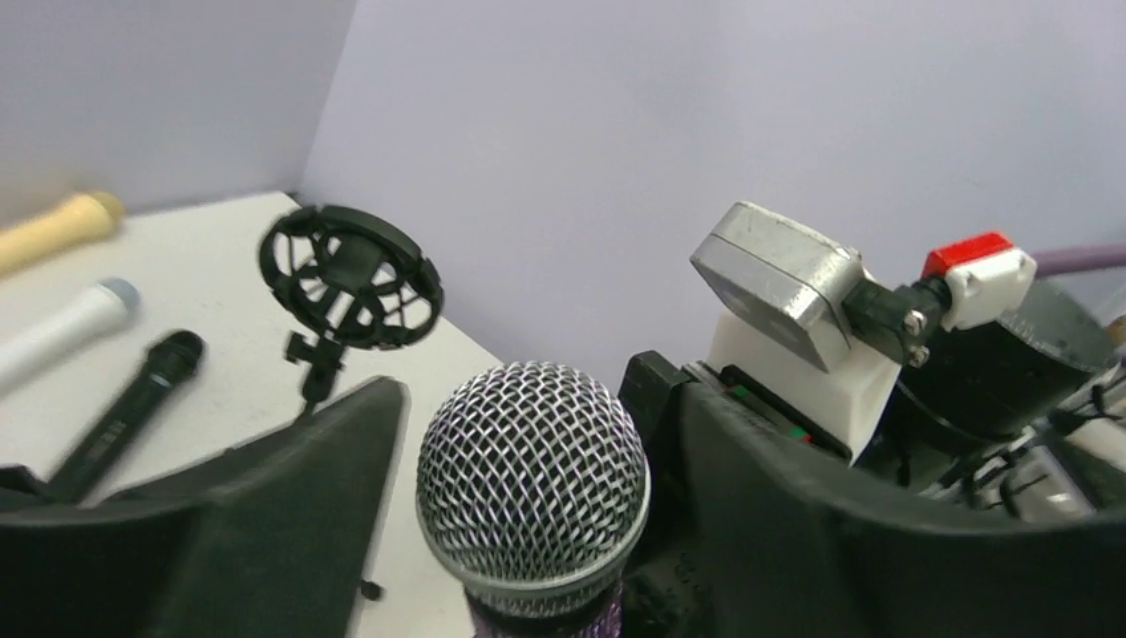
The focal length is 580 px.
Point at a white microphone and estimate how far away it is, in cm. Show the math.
Pixel: (96, 315)
Opposite edges: (54, 314), (74, 351)
Size in the image = √((74 − 54)² + (351 − 314)²) = 42 px
Real size ≈ 3.8 cm
Distance = focal length × real size ÷ size in the image = 580 × 3.8 ÷ 42 = 52.5 cm
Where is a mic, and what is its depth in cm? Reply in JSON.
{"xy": [533, 468], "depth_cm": 11.0}
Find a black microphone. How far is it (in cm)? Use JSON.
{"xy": [174, 358], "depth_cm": 54.8}
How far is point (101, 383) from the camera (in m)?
0.541
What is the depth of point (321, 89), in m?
0.874
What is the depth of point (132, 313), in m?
0.586
